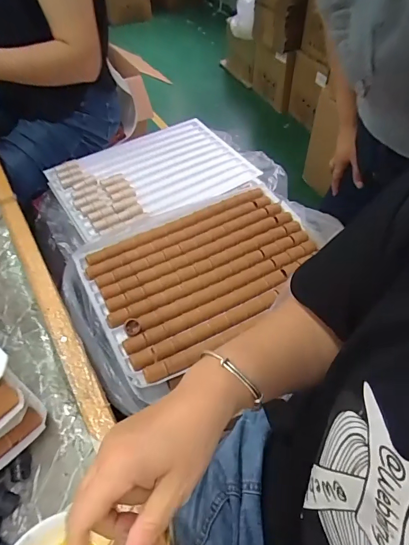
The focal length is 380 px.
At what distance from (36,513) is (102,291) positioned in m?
0.36

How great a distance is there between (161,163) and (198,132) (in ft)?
0.55

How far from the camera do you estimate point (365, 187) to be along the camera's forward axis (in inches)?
27.67

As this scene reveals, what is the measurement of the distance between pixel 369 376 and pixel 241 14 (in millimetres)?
2513

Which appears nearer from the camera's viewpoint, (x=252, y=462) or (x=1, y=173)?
(x=252, y=462)

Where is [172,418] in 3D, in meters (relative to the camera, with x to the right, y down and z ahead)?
(-0.022, 0.103, 0.269)

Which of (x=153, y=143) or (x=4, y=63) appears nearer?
(x=4, y=63)

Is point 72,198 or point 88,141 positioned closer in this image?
point 72,198

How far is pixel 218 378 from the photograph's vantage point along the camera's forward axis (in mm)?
292

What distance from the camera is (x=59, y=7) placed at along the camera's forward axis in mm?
787

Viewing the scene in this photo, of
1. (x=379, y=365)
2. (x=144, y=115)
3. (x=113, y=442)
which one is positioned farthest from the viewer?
(x=144, y=115)

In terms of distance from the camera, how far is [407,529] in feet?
0.68

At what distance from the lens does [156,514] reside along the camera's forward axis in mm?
241

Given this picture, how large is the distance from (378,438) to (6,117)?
46.05 inches

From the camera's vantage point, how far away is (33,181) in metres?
0.96

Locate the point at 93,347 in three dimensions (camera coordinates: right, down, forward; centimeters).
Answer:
(-18.6, 12.6, 63.8)

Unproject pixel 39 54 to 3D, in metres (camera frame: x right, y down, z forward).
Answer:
(-0.336, -0.445, 0.779)

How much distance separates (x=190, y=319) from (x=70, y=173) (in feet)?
1.71

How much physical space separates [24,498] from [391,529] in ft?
1.13

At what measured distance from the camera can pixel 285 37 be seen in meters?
1.98

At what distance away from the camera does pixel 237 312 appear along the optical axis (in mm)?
645

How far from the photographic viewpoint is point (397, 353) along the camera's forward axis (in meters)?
0.21

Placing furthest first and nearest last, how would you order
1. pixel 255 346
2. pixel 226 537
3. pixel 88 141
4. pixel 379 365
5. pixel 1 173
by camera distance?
1. pixel 88 141
2. pixel 1 173
3. pixel 226 537
4. pixel 255 346
5. pixel 379 365
